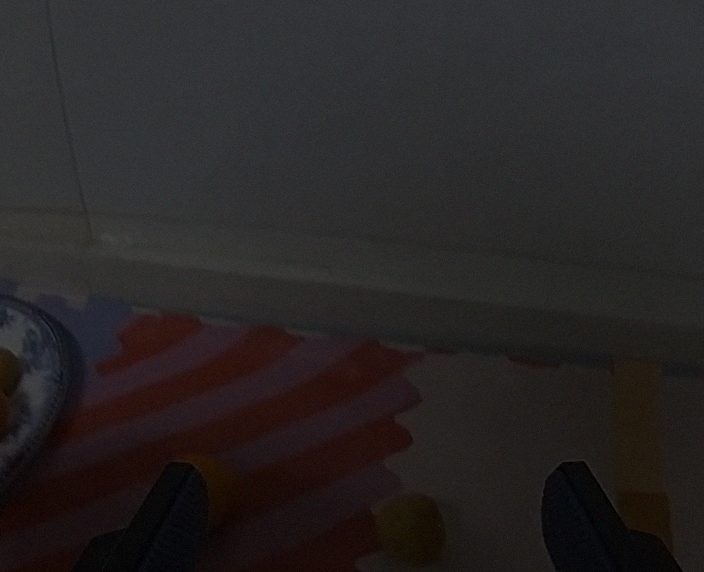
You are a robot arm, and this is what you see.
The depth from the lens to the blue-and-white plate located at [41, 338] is 348 mm.
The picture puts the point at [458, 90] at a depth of 275 mm.
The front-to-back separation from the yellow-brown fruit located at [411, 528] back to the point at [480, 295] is 88 mm.
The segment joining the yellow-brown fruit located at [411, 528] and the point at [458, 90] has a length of 188 mm.
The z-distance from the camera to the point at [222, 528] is 255 mm.
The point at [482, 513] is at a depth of 257 mm.
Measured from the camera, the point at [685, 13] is 227 mm away.
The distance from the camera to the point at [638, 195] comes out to 279 mm.
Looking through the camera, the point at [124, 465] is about 282 mm away.
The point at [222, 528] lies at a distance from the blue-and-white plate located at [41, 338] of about 176 mm.
